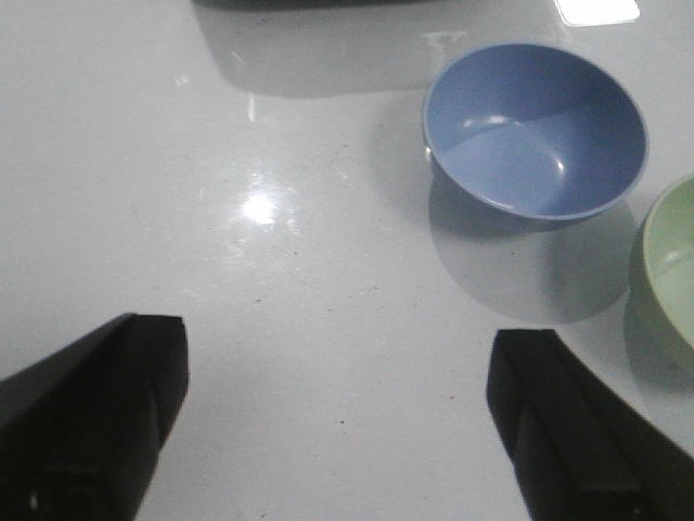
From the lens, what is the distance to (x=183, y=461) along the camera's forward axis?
11.04 inches

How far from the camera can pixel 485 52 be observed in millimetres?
348

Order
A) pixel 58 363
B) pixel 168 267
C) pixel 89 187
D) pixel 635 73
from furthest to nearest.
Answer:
pixel 635 73 > pixel 89 187 > pixel 168 267 > pixel 58 363

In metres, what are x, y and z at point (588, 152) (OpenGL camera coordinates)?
(0.157, 0.055, -0.351)

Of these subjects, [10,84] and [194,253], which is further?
[10,84]

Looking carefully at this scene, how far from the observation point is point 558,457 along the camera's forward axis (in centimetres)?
7.6

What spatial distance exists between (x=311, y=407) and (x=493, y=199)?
0.589 feet

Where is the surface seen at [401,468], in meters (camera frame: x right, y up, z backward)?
(0.028, -0.122, -0.282)

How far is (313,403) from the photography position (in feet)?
0.969

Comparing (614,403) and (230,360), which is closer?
(614,403)

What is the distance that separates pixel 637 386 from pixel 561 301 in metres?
0.061

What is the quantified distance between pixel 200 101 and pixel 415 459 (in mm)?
281

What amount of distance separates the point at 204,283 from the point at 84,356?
0.243 m

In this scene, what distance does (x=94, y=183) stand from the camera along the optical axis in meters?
0.355

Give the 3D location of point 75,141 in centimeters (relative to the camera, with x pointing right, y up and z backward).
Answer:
(-18.8, 6.5, -36.9)

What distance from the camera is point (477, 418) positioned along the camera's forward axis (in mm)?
295

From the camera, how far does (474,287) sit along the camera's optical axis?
0.330 metres

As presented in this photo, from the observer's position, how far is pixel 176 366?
0.100m

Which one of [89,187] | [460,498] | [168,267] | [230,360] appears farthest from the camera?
[89,187]

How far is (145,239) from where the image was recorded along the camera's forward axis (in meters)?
0.337

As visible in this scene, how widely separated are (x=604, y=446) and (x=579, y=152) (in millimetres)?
316

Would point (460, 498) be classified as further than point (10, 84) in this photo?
No

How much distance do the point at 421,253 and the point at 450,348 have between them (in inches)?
2.48
